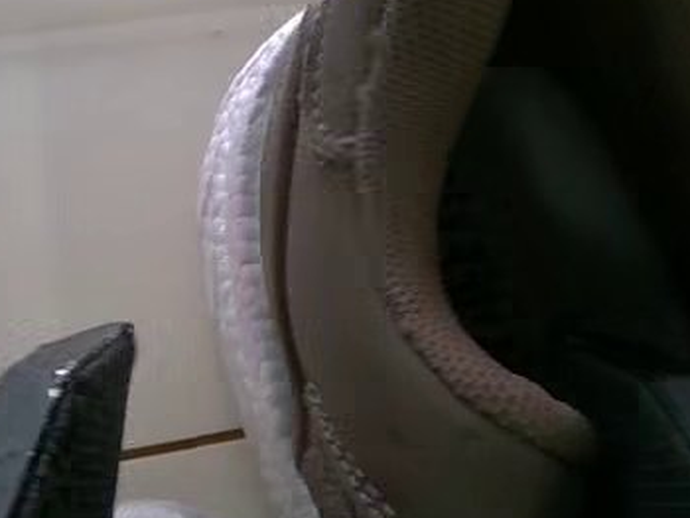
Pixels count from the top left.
Query: Checking: how far is the point at (x=432, y=306) from my camera right now in centimeters? Reply in plain English.
Result: It's about 8.1cm away.
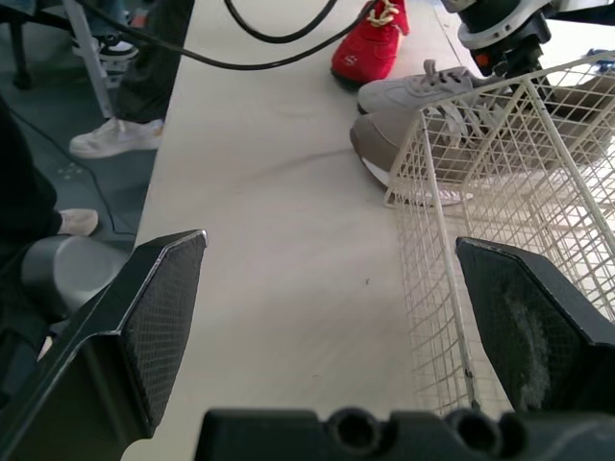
Query: Checking: how far is the point at (x=308, y=183) from my camera right now in centimeters? Reply in plain English.
Result: It's about 36.6cm away.
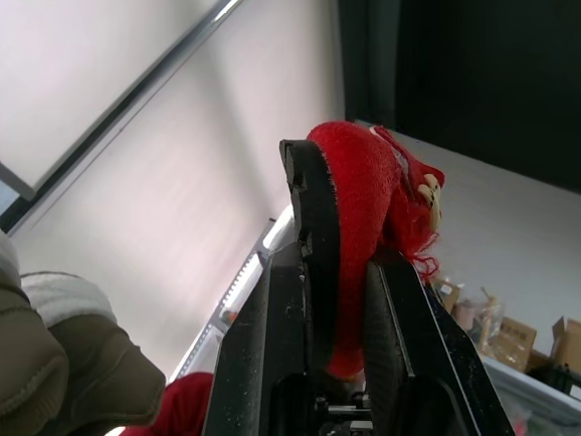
Query: Checking: how far is the point at (x=367, y=193) from my camera right now in centimeters? Reply in plain English.
Result: It's about 8.5cm away.
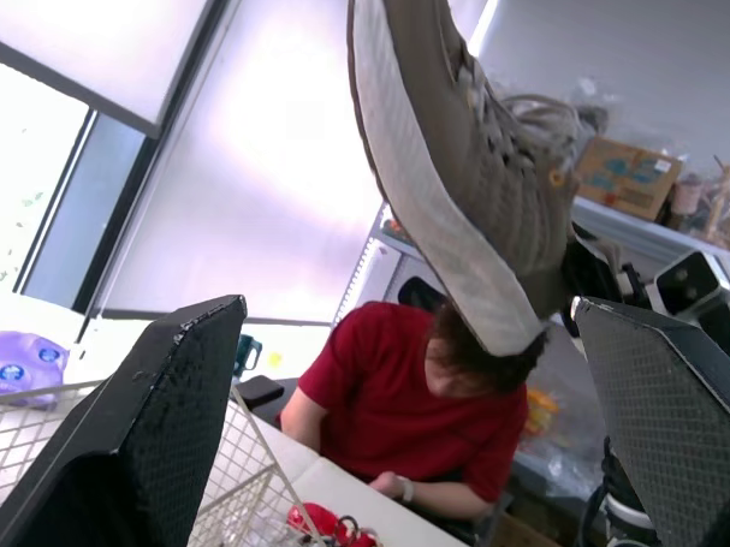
Query: Checking: how far is the point at (x=319, y=458) from my camera right now in centimeters? Reply in plain English.
Result: It's about 84.3cm away.
